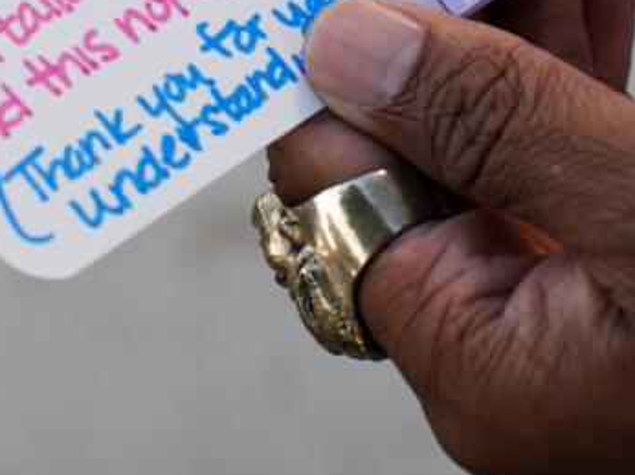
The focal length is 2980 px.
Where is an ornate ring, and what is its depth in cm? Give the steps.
Pixel: (340, 246)
Opposite edges: (298, 309), (401, 164)
Size in pixels = √((401 − 298)² + (309 − 164)²) = 178 px
Physical size ≈ 2.7 cm
Depth = focal length × physical size ÷ size in pixels = 2980 × 2.7 ÷ 178 = 45.2 cm
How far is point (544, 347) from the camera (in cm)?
44.1
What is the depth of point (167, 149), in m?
0.439
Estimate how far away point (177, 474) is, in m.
0.641
